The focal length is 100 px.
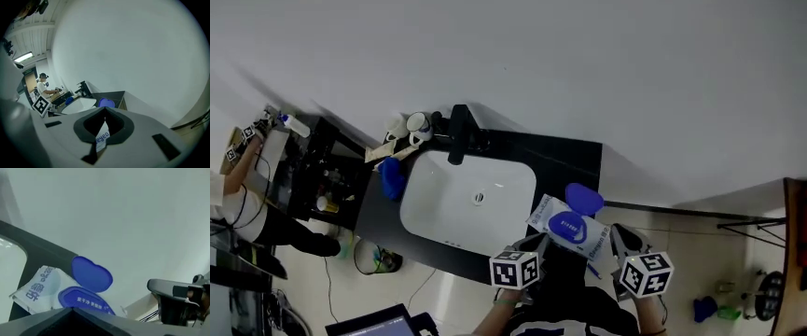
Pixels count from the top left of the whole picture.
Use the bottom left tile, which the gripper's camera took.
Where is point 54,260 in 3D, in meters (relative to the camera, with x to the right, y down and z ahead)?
(-0.152, 0.025, 0.278)

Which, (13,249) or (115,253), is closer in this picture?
(13,249)

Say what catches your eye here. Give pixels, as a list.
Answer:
- pack [42,289]
- raised lid [92,273]

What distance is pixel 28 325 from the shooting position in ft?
0.158

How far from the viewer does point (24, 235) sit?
0.271 meters

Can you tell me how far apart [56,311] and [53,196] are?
350 mm

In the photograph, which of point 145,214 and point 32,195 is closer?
point 32,195

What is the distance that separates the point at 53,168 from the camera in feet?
0.821

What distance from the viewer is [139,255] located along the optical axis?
58.0 centimetres

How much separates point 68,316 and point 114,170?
0.455 meters

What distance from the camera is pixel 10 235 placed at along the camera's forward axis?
0.712ft

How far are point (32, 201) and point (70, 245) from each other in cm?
22.2

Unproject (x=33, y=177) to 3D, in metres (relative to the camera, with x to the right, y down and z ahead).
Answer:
(-0.207, -0.257, 0.233)

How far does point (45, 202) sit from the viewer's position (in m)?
0.285

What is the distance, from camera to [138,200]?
432 millimetres

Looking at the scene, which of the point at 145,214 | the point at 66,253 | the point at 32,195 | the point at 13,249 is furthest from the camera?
the point at 145,214

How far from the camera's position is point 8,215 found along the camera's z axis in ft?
0.782

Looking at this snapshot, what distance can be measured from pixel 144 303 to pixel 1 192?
3.873 feet
